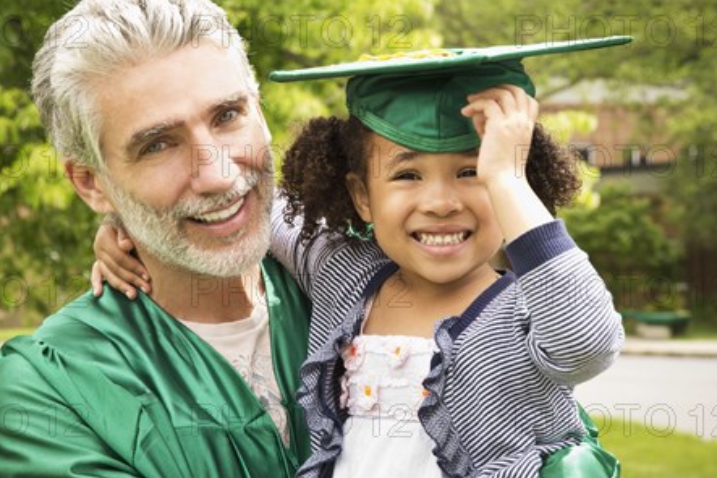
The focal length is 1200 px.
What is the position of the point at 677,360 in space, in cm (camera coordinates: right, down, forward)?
(572, 218, 2164)

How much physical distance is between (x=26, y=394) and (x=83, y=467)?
20 cm

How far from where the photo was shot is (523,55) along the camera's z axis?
2.35m

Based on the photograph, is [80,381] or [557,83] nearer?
[80,381]

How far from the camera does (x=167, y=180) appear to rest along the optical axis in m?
2.46

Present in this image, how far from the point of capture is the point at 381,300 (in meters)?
2.60

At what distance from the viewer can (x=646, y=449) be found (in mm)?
14547

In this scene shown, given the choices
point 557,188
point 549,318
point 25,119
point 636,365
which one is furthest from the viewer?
point 636,365

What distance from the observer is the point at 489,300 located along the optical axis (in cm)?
240

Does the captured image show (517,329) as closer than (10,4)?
Yes

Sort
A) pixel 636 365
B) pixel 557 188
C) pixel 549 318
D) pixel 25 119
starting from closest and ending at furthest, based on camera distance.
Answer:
1. pixel 549 318
2. pixel 557 188
3. pixel 25 119
4. pixel 636 365

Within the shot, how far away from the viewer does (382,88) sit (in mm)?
2462

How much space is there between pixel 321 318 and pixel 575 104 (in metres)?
22.1

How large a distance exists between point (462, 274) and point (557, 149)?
0.44 metres

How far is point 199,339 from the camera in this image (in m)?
2.50

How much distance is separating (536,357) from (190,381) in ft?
2.30

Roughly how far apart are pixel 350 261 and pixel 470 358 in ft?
1.47

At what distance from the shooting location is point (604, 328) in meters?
2.13

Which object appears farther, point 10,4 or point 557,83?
point 557,83

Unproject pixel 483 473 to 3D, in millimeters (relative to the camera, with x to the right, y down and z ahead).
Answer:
(237, 446, 2294)

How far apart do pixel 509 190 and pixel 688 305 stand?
30.8 metres

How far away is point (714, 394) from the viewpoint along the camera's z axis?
16571 millimetres

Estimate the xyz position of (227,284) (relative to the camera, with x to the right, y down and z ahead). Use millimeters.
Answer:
(-288, 99, 2638)
